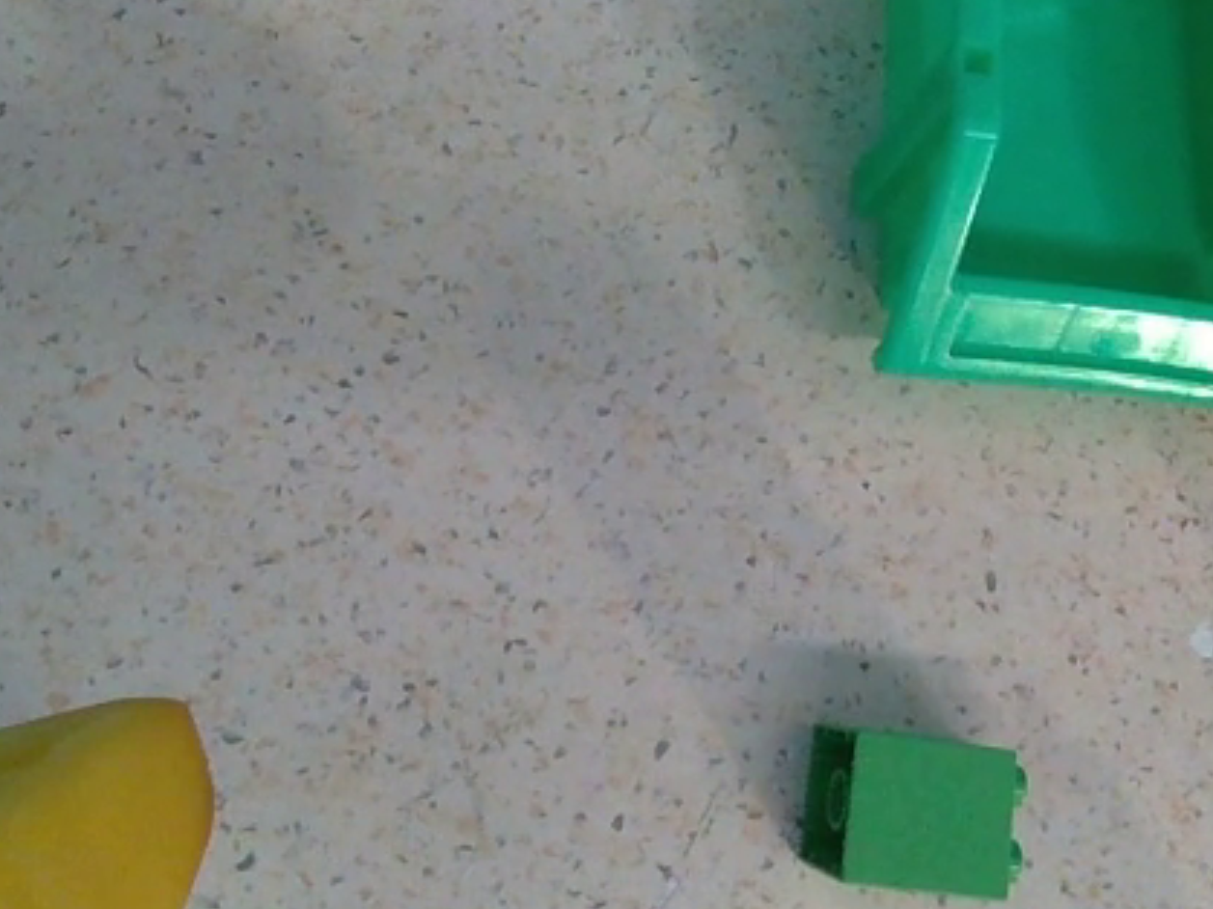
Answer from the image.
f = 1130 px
Q1. check: width of the green square brick < 1.9 centimetres?
A1. No

Q2. From the camera, how far is the green square brick (centimetres)?
A2. 24.2 centimetres, roughly.

Q3. Can u tell how long the green square brick is
Measure in centimetres.
A3. Estimated 4.7 centimetres.

